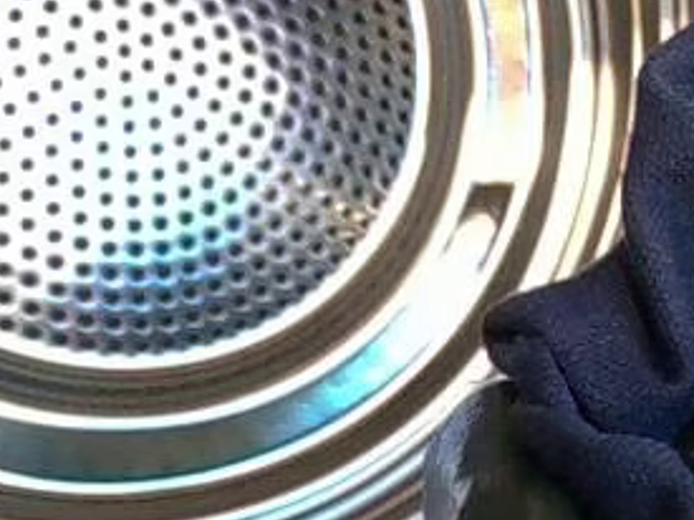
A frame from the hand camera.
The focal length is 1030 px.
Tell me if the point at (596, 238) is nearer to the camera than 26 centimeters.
no
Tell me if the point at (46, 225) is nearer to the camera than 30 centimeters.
no
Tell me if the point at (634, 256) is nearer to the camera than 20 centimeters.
yes
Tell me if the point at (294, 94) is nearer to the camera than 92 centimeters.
yes
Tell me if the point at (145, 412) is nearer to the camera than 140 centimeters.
yes
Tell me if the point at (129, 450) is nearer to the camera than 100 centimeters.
yes
